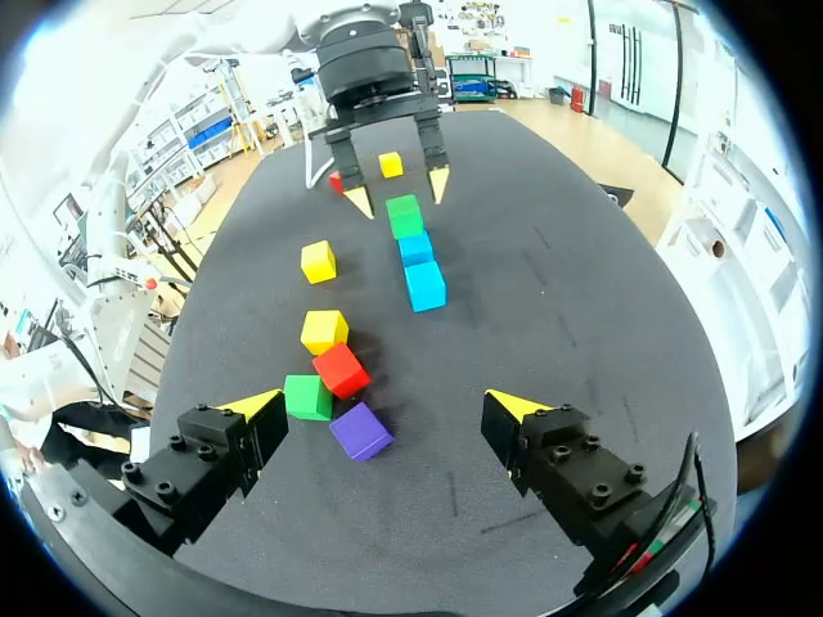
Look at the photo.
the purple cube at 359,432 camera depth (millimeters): 163
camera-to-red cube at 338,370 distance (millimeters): 193
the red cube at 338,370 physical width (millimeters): 30
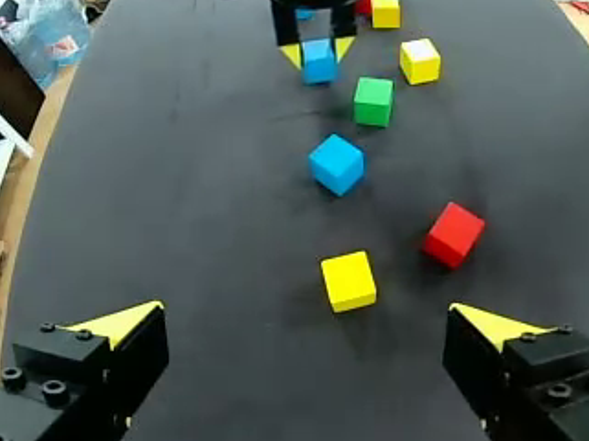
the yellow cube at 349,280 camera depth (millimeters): 242
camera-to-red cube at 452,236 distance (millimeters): 246
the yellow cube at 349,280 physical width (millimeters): 32
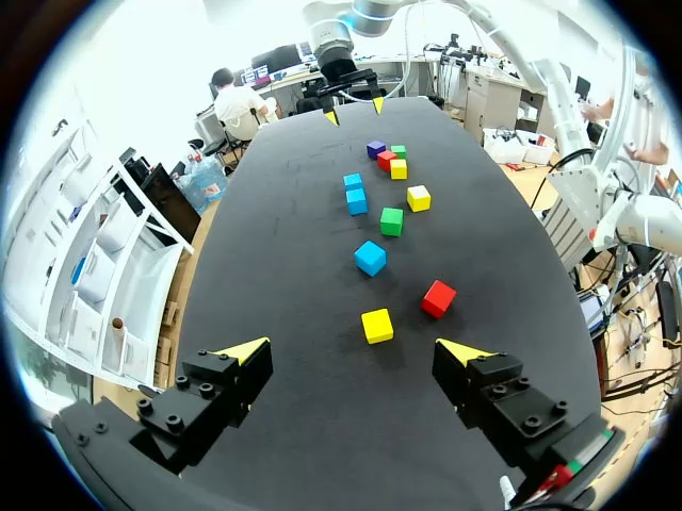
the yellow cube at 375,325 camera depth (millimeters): 243
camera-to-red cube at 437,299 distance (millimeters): 246
